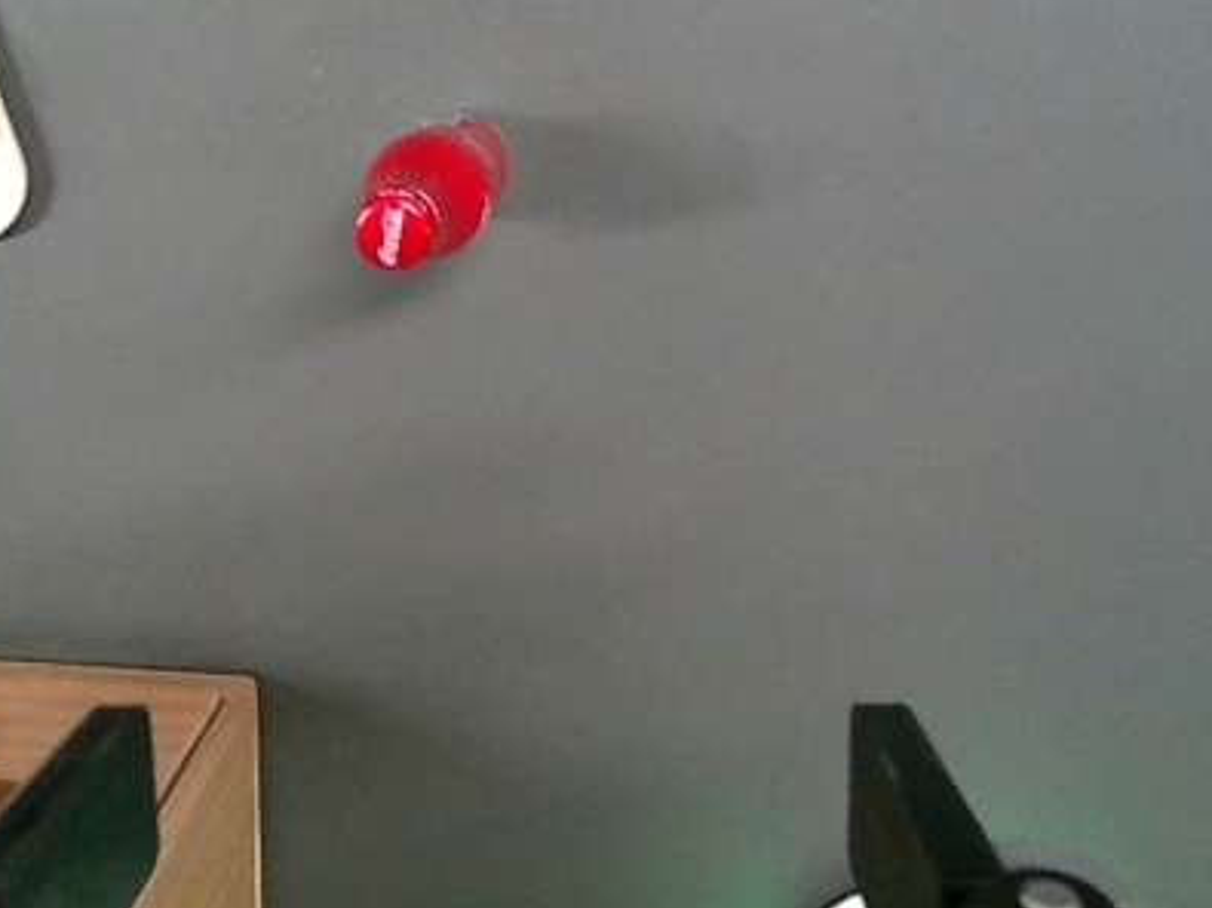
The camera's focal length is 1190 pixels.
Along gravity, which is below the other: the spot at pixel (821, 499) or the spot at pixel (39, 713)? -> The spot at pixel (821, 499).
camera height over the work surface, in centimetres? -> 58.6 centimeters.
